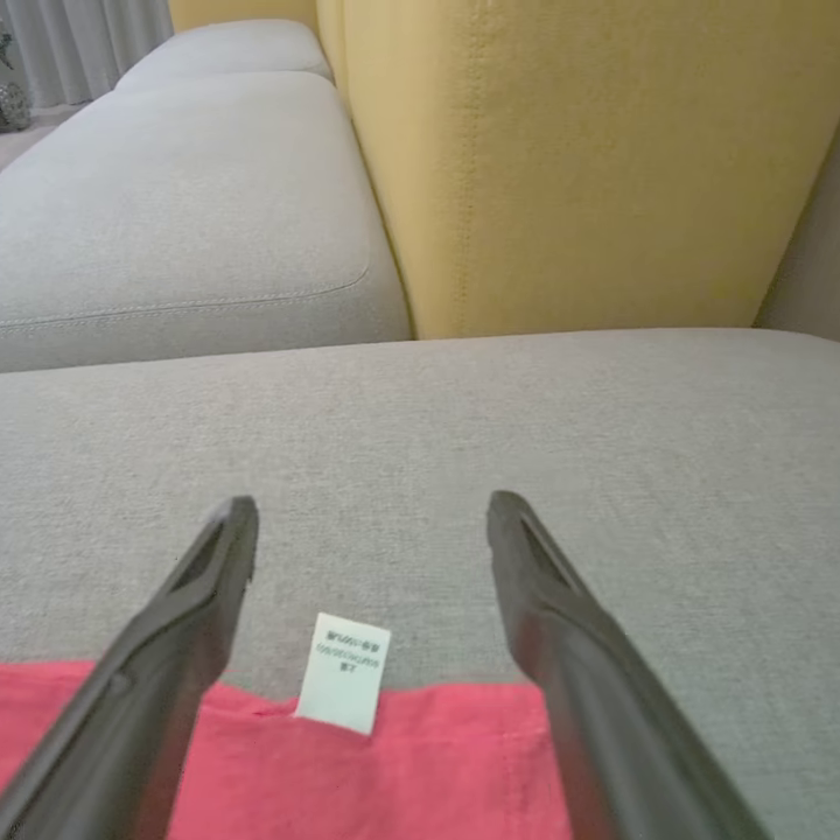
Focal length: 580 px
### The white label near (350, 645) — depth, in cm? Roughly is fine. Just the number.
20

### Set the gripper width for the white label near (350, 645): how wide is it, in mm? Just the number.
25

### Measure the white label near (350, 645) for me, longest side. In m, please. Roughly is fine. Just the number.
0.04

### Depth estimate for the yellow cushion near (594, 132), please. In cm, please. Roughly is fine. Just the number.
39

